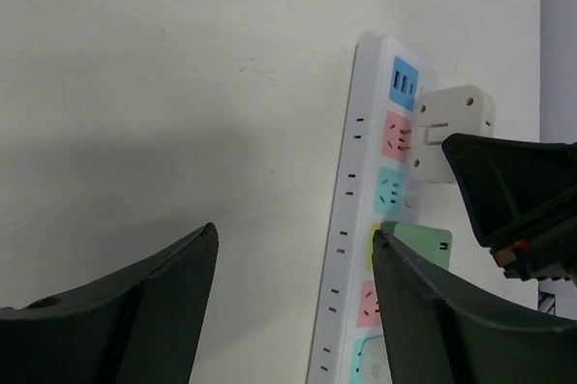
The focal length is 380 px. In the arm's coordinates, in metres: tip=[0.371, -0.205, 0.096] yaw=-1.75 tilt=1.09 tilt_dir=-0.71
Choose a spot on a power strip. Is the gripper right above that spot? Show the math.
Power strip: pixel (375, 194)
Going straight down, the gripper lands at: (194, 222)
Offset right in the picture ~ 0.123 m
Offset up in the picture ~ 0.015 m
Picture right, in the arm's axes = (cos(yaw), sin(yaw)) = (cos(-1.75), sin(-1.75)) = (-0.178, -0.984)
Picture up, in the arm's axes = (-sin(yaw), cos(yaw)) = (0.984, -0.178)
Move = offset right * picture right + offset up * picture up = 0.123 * (-0.178, -0.984) + 0.015 * (0.984, -0.178) = (-0.007, -0.124) m
Goal = tip + move = (0.371, -0.205) + (-0.007, -0.124) = (0.364, -0.329) m
Length of the move = sqrt((-0.007)**2 + (-0.124)**2) = 0.124 m
Lined up (within 0.02 m)? 0.124 >= 0.02, so no
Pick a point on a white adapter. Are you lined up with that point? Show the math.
White adapter: pixel (375, 375)
Going straight down, the gripper lands at: (194, 222)
Offset right in the picture ~ 0.118 m
Offset up in the picture ~ -0.113 m
Picture right, in the arm's axes = (cos(yaw), sin(yaw)) = (cos(-1.75), sin(-1.75)) = (-0.178, -0.984)
Picture up, in the arm's axes = (-sin(yaw), cos(yaw)) = (0.984, -0.178)
Move = offset right * picture right + offset up * picture up = 0.118 * (-0.178, -0.984) + (-0.113) * (0.984, -0.178) = (-0.132, -0.096) m
Goal = tip + move = (0.371, -0.205) + (-0.132, -0.096) = (0.239, -0.301) m
Length of the move = sqrt((-0.132)**2 + (-0.096)**2) = 0.163 m
Lined up (within 0.02 m)? 0.163 >= 0.02, so no
